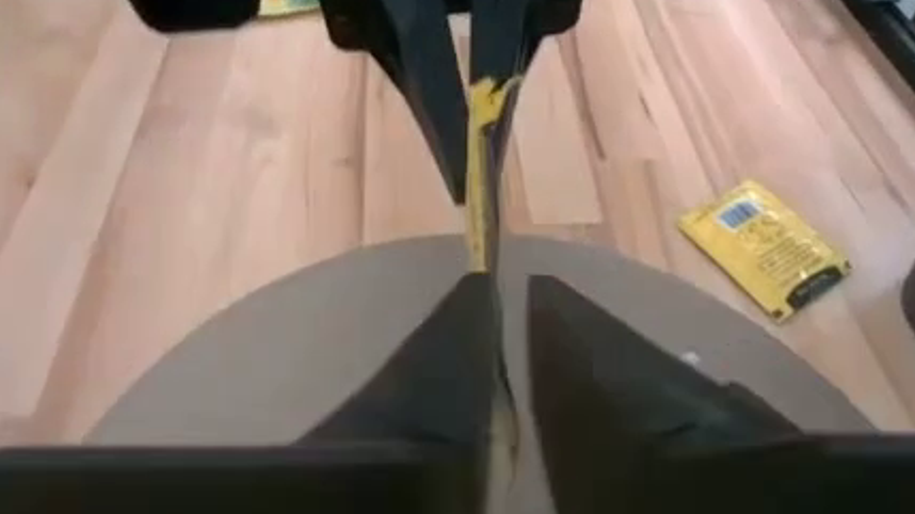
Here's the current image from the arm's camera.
(1) Is the width of the yellow packet at <747, 231> shorter than 13 centimeters? Reply YES or NO.
Solution: YES
(2) left or right: which way must the yellow packet at <747, 231> shift to be centred horizontally in the frame?
Solution: left
